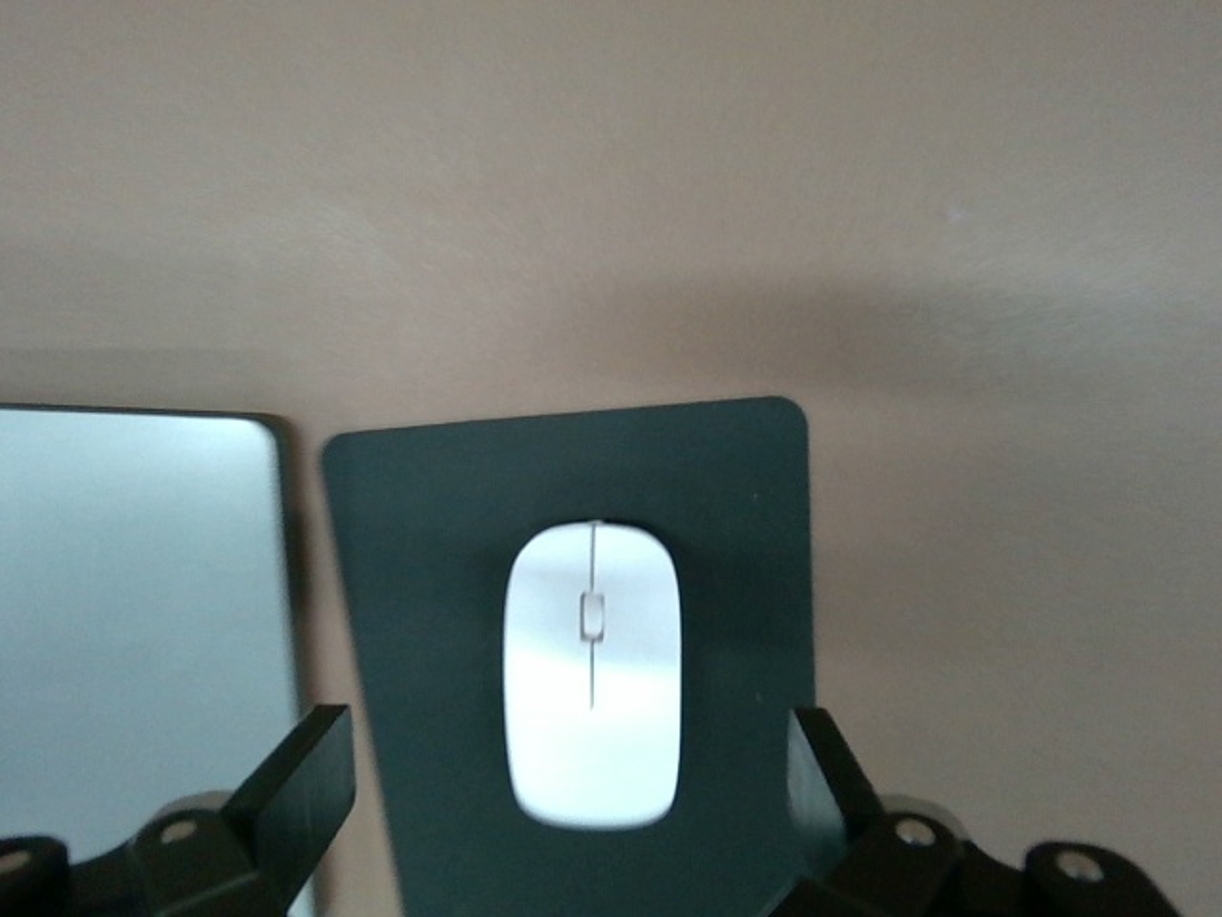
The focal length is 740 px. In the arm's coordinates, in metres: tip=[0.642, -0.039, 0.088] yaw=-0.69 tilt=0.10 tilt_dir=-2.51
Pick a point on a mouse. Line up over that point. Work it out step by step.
Mouse: at (592, 673)
Spot straight below the gripper: (590, 616)
Offset right in the picture ≈ 0.000 m
Offset up in the picture ≈ -0.020 m
Picture right, in the arm's axes = (cos(yaw), sin(yaw)) = (cos(-0.69), sin(-0.69)) = (0.771, -0.637)
Picture up, in the arm's axes = (-sin(yaw), cos(yaw)) = (0.637, 0.771)
Move = offset right * picture right + offset up * picture up = 0.000 * (0.771, -0.637) + (-0.020) * (0.637, 0.771) = (-0.013, -0.015) m
New position = tip + move = (0.642, -0.039) + (-0.013, -0.015) = (0.629, -0.054) m
Length of the move = sqrt((-0.013)^2 + (-0.015)^2) = 0.01985 m
Lined up before the move (within 0.02 m)? 0.01985 < 0.02, so yes
